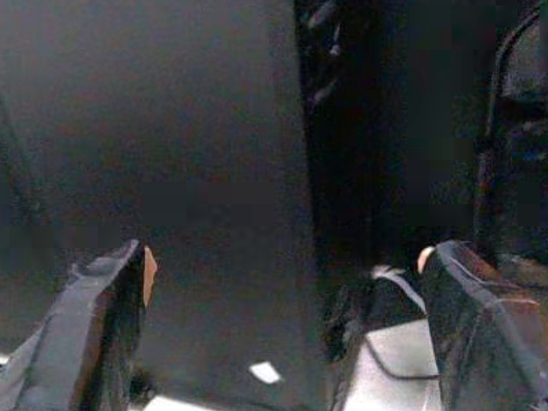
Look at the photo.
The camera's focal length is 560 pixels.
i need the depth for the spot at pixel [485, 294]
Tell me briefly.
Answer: The estimated depth of the spot at pixel [485, 294] from the camera is 8.5 cm.
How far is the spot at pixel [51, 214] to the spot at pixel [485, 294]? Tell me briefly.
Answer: Straight-line distance, the spot at pixel [51, 214] to the spot at pixel [485, 294]: 80.5 cm.
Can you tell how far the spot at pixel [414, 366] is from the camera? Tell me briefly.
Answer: The camera is separated from the spot at pixel [414, 366] by 103.8 cm.
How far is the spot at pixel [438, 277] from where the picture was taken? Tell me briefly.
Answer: The camera sees the spot at pixel [438, 277] at a depth of 10.0 cm.
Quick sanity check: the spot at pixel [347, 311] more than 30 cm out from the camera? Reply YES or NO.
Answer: YES
